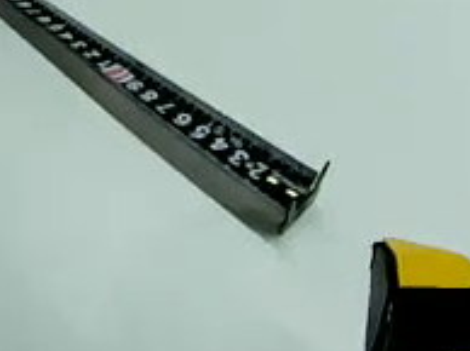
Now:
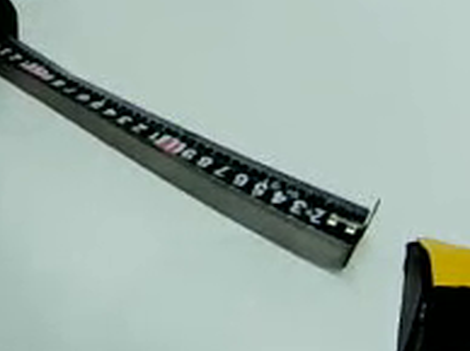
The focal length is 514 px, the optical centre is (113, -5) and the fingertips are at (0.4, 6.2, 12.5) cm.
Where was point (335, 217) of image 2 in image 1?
[277, 175]
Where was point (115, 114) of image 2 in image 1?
[71, 39]
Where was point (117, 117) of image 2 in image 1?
[73, 41]
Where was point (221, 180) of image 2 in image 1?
[163, 118]
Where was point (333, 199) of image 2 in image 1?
[279, 155]
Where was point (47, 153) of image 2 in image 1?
[2, 74]
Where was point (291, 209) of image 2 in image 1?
[231, 159]
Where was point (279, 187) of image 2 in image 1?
[222, 133]
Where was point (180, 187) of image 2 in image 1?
[122, 122]
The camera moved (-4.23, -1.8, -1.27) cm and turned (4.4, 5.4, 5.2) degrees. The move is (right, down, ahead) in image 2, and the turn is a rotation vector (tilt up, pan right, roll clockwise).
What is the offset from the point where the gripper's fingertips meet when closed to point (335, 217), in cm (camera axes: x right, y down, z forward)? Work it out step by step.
In image 1: (277, 175)
Lens distortion: too large to triangulate
Estimated depth ≈ 18.7 cm
Right of the camera ≈ 9.3 cm
Down from the camera ≈ 9.3 cm
From the fingertips = (right, down, depth) - fingertips = (9.3, 9.3, 18.7) - (0.4, 6.2, 12.5) = (8.9, 3.1, 6.2) cm
Would the fingertips close on that exact spot? no
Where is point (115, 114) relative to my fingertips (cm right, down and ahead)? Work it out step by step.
In image 1: (71, 39)
Lens distortion: small
Without the rotation = (71, 39) rotated by (-4.4, -5.4, -5.2) degrees = (27, 86)
Parallax in x = 27 - 115 = -88 px
Pixels from centre = 27 - 113 = -86 px
Depth = (focal length · move right - pixels from centre · move ahead) / parallax = (514 · (-4.23) - (-86) · (-1.27)) / (-88) = (-2174.22 - 109.22) / (-88) = -2283.44 / (-88) = 25.9 cm
Right of the camera = (x - centre x) · depth / focal length = (115 - 113) · 25.9 / 514 = 0.1 cm
Down from the camera = (y - centre y) · depth / focal length = (114 - (-5)) · 25.9 / 514 = 6.0 cm
From the fingertips = (right, down, depth) - fingertips = (0.1, 6.0, 25.9) - (0.4, 6.2, 12.5) = (-0.3, -0.2, 13.4) cm
Would the fingertips close on that exact spot? no
